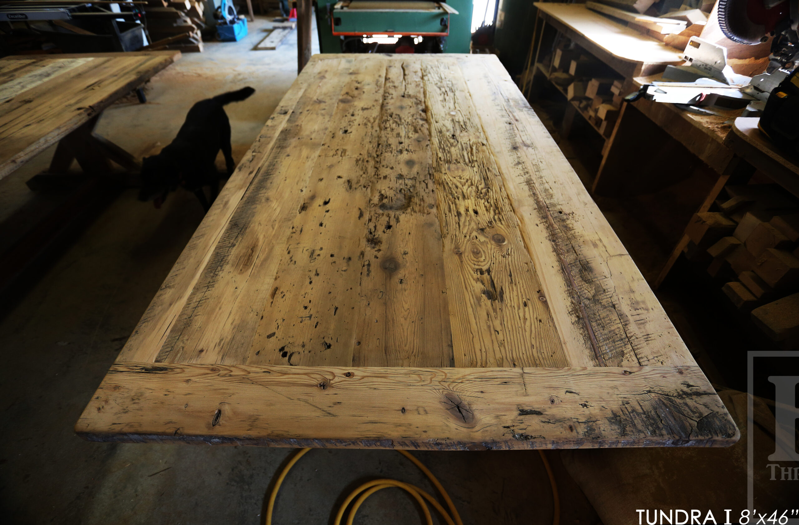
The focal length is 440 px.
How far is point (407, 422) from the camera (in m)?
0.806
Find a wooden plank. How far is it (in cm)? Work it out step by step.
Pixel: (406, 405)
Endpoints: (90, 405), (727, 415)
Size in pixels = √((727 - 90)² + (415 - 405)²) = 637 px
True size ≈ 119.3 cm
Depth = focal length · true size / size in pixels = 440 · 119.3 / 637 = 82.4 cm
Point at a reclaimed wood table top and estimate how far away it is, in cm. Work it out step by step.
Pixel: (406, 289)
Endpoints: (166, 279), (655, 298)
Size in pixels = √((655 - 166)² + (298 - 279)²) = 489 px
True size ≈ 107.9 cm
Depth = focal length · true size / size in pixels = 440 · 107.9 / 489 = 97.1 cm
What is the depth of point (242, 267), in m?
1.040
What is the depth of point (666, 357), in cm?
87.3
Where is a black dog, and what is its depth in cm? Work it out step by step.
Pixel: (193, 152)
Endpoints: (155, 203), (247, 87)
Size in pixels = √((247 - 155)² + (203 - 87)²) = 148 px
True size ≈ 74.8 cm
Depth = focal length · true size / size in pixels = 440 · 74.8 / 148 = 222.4 cm
